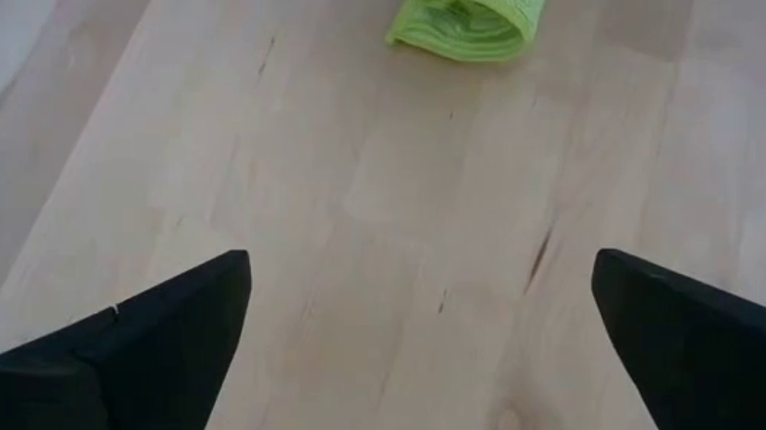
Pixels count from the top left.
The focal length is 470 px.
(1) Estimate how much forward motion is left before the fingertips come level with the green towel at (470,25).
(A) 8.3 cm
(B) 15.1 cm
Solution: B
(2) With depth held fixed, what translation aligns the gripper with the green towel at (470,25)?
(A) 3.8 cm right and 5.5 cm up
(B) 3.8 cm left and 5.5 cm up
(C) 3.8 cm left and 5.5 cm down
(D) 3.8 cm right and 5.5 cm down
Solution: A
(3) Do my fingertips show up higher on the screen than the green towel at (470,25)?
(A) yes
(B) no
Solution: B
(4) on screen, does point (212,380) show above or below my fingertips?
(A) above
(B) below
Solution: B
